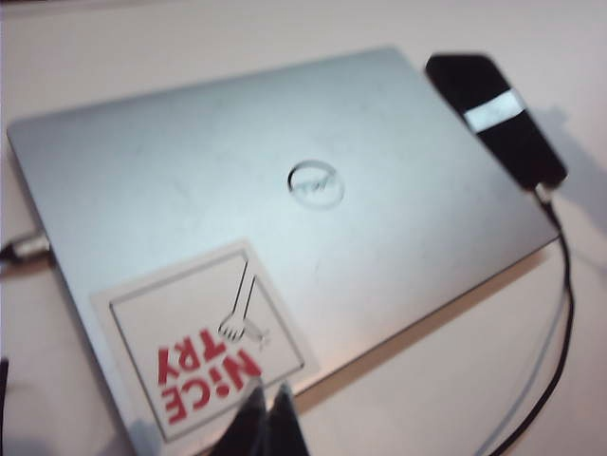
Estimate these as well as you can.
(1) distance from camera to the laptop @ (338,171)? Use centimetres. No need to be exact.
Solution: About 31 cm.
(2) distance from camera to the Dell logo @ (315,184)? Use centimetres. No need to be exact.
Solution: About 30 cm.
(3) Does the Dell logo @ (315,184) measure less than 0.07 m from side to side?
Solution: Yes.
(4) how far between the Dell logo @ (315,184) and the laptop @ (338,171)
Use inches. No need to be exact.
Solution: About 1 in.
